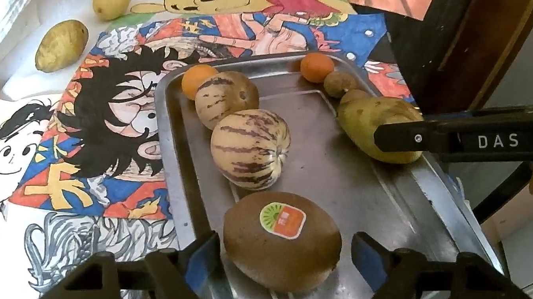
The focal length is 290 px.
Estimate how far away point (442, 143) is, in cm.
12.8
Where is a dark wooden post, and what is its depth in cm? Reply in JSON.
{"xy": [492, 11], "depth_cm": 59.0}
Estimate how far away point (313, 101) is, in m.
0.27
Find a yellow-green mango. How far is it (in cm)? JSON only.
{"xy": [363, 120], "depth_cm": 21.0}
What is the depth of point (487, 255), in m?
0.17
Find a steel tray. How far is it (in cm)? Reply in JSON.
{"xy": [323, 137], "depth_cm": 24.0}
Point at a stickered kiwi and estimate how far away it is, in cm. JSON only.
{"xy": [283, 240], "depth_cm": 12.7}
